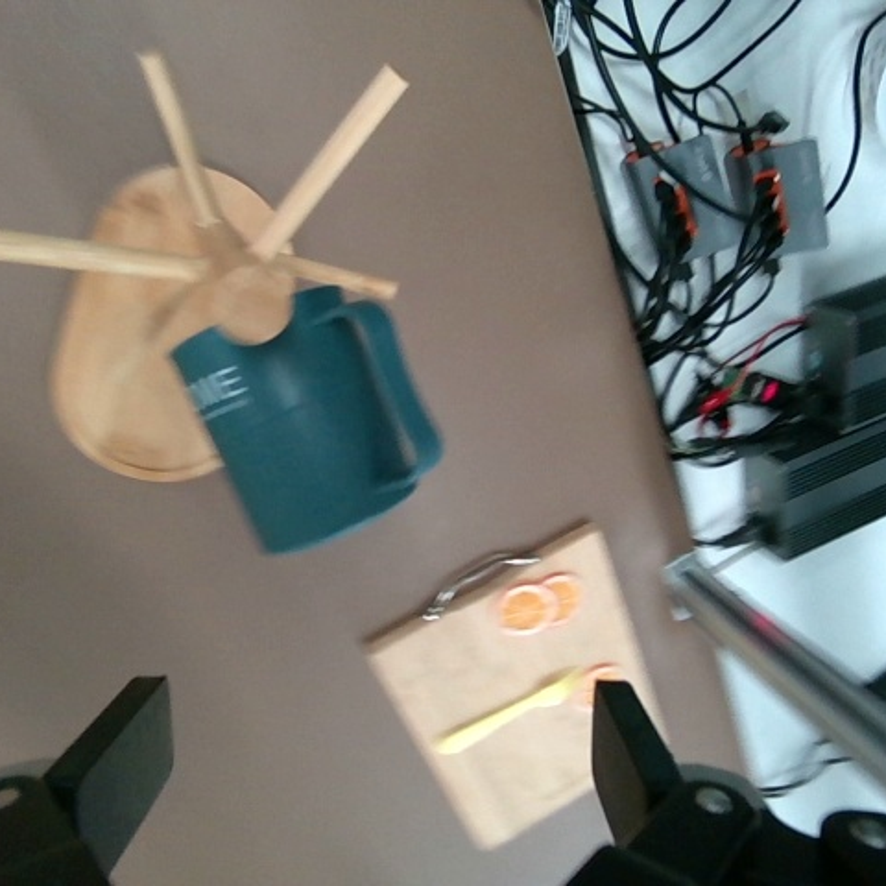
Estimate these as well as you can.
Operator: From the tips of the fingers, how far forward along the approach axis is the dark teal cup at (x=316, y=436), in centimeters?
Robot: 11.9 centimeters
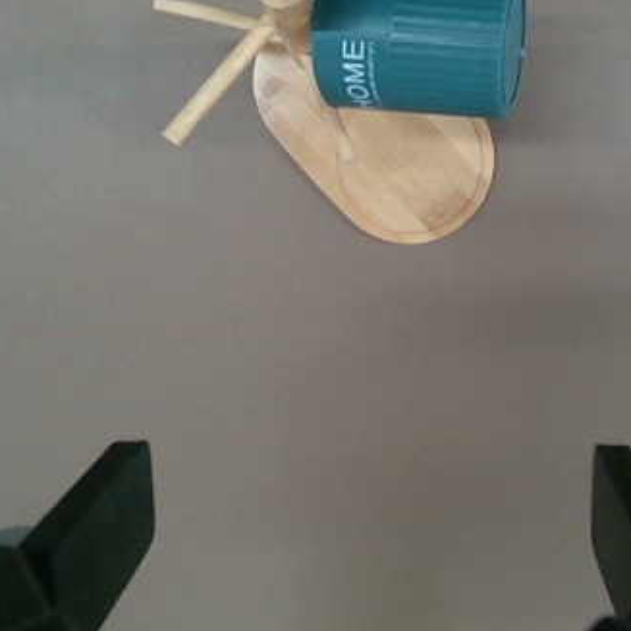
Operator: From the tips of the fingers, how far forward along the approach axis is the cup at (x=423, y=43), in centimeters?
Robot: 20.7 centimeters
